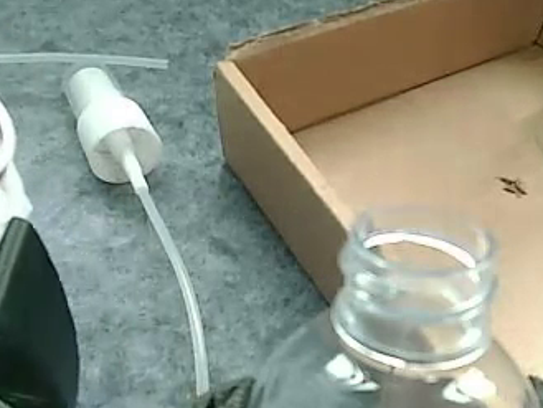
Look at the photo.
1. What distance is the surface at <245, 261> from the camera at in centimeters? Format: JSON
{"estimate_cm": 23.7}
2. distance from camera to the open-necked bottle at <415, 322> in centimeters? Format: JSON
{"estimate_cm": 9.5}
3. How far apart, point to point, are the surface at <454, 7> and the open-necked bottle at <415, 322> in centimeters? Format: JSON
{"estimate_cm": 20.3}
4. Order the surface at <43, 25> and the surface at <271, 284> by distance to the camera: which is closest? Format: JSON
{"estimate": "surface at <271, 284>"}
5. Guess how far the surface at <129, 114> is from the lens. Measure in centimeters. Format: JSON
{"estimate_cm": 24.8}
